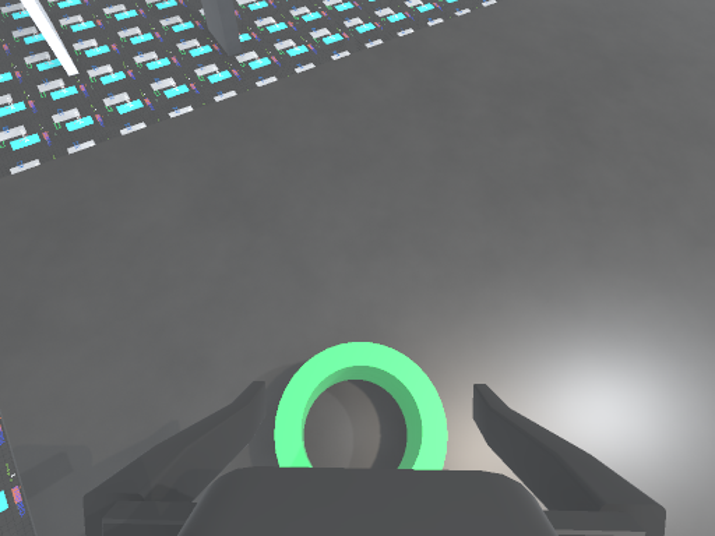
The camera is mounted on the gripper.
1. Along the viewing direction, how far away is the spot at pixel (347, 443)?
28.3 centimeters.
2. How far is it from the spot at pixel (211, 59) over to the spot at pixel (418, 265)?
136.1 centimeters.
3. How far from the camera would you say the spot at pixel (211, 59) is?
136.2 centimeters.
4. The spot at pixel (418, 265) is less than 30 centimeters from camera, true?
Nope.
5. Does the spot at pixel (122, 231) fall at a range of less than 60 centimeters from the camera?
Yep.
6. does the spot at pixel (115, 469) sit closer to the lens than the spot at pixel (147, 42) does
Yep.
